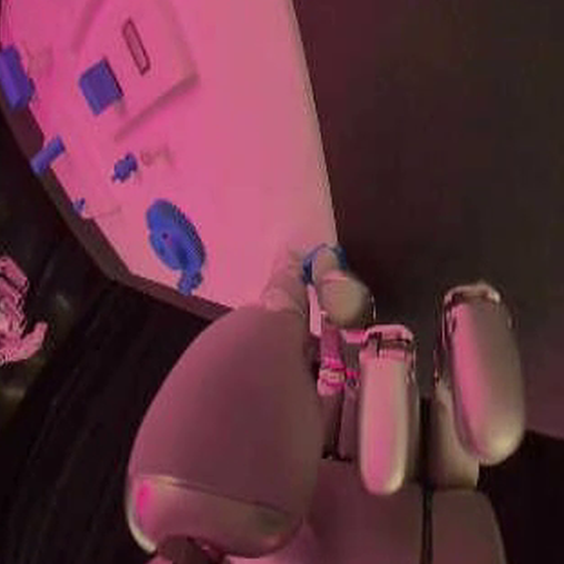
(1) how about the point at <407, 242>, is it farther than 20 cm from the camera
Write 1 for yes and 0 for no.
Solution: 0
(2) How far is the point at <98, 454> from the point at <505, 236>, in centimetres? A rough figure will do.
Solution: 112 cm
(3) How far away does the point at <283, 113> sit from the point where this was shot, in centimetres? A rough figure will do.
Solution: 9 cm
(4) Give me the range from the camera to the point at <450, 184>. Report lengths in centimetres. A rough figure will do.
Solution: 8 cm
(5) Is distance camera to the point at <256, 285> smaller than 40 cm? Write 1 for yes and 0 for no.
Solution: 1
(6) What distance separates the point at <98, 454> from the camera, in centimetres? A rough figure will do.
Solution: 68 cm
